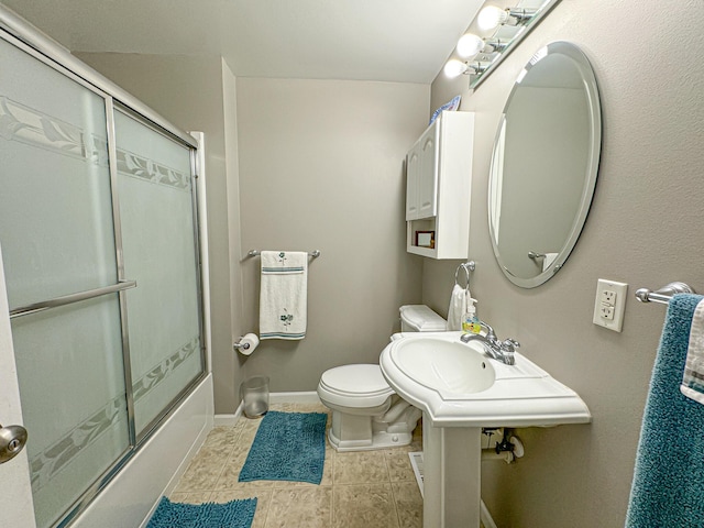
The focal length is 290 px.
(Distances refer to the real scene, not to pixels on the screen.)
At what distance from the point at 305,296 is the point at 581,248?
1.57 m

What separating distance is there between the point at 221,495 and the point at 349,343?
1.11 m

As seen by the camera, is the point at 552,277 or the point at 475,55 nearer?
the point at 552,277

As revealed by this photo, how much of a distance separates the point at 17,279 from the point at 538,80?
5.41ft

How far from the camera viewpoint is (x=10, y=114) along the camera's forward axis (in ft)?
2.51

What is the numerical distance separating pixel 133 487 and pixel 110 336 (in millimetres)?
625

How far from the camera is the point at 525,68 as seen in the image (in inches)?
39.7

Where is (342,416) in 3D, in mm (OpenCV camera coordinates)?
(-54, 886, 1688)

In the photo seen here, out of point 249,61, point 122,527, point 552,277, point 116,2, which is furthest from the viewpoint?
point 249,61

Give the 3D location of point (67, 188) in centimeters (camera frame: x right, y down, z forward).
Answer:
(-90, -24, 92)

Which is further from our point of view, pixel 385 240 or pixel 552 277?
pixel 385 240

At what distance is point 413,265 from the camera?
2137 millimetres

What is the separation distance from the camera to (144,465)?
1.23 meters

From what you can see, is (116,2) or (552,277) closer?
(552,277)

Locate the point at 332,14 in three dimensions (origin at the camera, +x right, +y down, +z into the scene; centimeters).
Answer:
(-9, -119, 138)

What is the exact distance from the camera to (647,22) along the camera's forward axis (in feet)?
2.06

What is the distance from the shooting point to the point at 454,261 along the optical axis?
1602mm

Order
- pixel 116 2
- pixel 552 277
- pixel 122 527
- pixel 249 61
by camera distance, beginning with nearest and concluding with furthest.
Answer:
pixel 552 277 → pixel 122 527 → pixel 116 2 → pixel 249 61

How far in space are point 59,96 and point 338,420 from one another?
185cm

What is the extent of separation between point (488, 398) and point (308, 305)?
1.50 metres

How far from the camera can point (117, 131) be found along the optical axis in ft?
3.76

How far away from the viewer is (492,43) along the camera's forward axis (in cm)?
112

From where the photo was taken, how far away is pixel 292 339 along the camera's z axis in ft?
6.79
